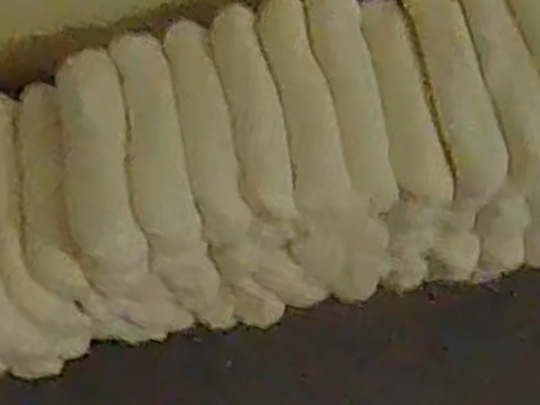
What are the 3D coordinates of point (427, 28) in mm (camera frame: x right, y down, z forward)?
(82, -90, 457)

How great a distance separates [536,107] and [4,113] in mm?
277

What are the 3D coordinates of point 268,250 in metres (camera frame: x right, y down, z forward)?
(-0.001, 0.025, 0.479)

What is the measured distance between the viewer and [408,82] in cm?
44.5

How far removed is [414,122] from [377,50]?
47mm

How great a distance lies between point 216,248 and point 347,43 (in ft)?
0.412

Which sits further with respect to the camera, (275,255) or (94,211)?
(275,255)

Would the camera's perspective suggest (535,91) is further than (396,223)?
No

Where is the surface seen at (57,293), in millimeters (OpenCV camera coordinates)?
(-108, 46, 468)

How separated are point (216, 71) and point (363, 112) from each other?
76 mm

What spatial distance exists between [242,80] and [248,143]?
0.119ft

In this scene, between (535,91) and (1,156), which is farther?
(1,156)

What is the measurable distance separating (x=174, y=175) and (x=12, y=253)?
9.4 cm

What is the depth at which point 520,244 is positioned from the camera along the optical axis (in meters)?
0.514

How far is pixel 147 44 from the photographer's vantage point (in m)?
0.466

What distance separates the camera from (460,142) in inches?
16.88

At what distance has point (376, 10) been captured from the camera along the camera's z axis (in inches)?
18.52

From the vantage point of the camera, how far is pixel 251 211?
1.418ft

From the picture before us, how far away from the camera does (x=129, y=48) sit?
46.5 centimetres

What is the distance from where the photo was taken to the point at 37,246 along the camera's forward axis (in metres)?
0.452

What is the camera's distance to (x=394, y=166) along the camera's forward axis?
43.3 cm
